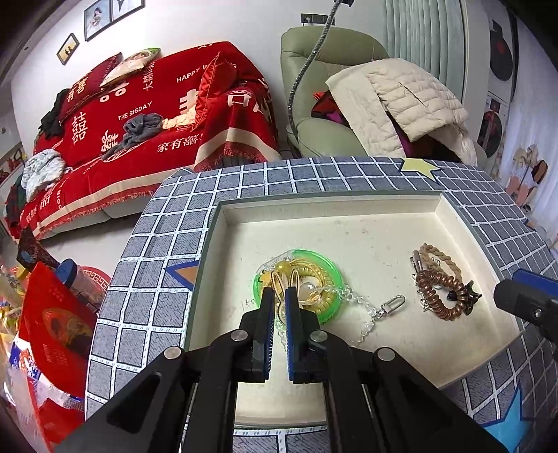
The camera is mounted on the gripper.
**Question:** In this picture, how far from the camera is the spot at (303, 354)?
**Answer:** 73 mm.

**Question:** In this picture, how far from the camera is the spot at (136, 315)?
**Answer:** 170 mm.

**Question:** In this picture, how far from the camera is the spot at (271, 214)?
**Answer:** 246 mm.

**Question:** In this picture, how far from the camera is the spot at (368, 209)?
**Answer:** 243 mm.

